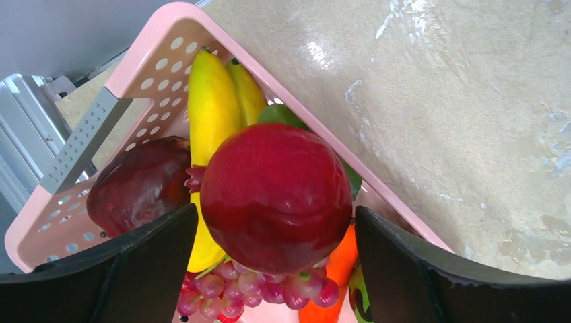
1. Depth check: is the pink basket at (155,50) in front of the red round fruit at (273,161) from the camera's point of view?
no
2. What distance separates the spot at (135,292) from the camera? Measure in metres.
I'd say 0.088 metres.
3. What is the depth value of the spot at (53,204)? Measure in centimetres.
18.7 centimetres, roughly.
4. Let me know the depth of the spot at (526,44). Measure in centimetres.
Roughly 20.2 centimetres.
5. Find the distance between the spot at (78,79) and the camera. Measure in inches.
It's 10.6 inches away.
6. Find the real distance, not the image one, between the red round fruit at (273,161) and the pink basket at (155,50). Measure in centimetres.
It comes to 9.3 centimetres.
